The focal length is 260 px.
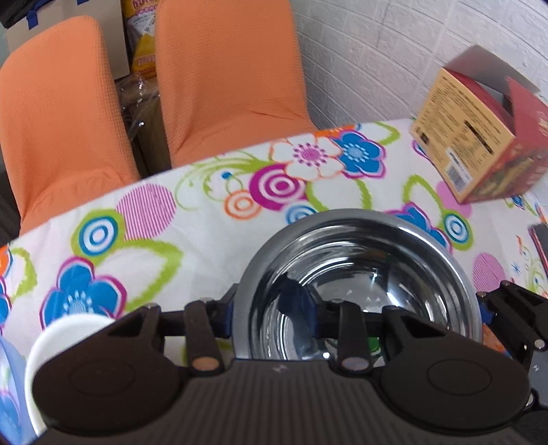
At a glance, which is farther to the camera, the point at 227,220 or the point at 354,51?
the point at 354,51

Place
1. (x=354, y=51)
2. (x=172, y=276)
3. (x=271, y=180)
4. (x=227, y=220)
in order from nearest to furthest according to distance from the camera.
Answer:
1. (x=172, y=276)
2. (x=227, y=220)
3. (x=271, y=180)
4. (x=354, y=51)

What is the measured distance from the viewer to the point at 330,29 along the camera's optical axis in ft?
1.919

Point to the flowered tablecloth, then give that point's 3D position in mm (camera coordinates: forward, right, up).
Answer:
(191,218), at (193, -72, 7)

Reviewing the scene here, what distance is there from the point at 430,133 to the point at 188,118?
1.701ft

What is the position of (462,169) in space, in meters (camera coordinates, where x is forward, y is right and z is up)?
(0.224, 0.197, 0.064)

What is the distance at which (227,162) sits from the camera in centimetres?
22.9

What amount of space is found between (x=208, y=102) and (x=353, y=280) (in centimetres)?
56.8

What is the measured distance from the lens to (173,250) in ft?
0.581

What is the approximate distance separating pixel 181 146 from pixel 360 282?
555 mm

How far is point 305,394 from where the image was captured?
0.164 feet

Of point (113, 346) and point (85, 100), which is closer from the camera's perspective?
point (113, 346)

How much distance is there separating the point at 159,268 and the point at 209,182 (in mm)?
87

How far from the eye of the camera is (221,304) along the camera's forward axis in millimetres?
111

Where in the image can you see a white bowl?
[65, 332]

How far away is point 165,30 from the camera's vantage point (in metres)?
0.389

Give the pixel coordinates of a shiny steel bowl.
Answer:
[359, 260]

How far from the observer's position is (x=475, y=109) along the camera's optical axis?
0.603 ft

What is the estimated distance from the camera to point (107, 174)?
490 millimetres

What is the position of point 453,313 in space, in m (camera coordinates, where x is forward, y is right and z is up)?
(0.125, 0.105, -0.052)
